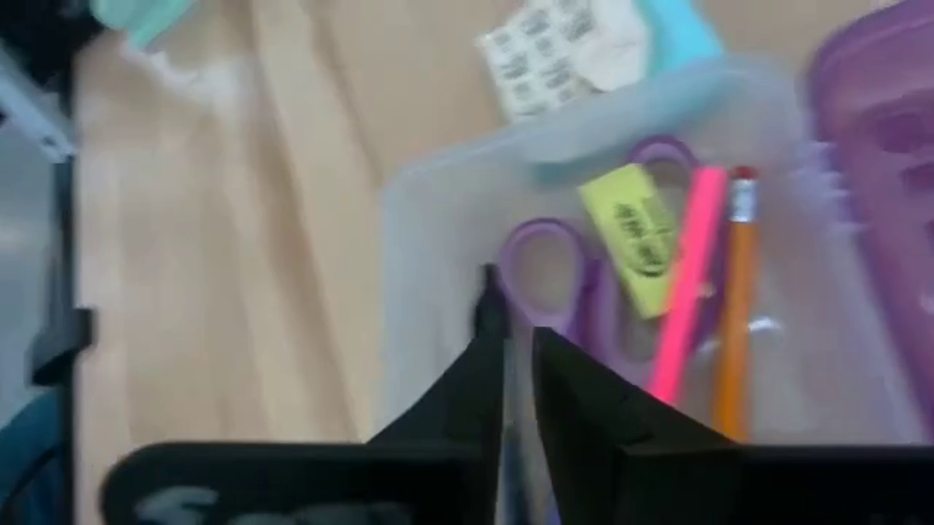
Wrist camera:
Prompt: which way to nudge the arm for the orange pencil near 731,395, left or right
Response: right

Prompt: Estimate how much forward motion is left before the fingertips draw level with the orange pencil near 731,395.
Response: approximately 1.5 cm

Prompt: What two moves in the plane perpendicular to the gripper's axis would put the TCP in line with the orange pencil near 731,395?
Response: 6.3 cm to the right, 2.5 cm down

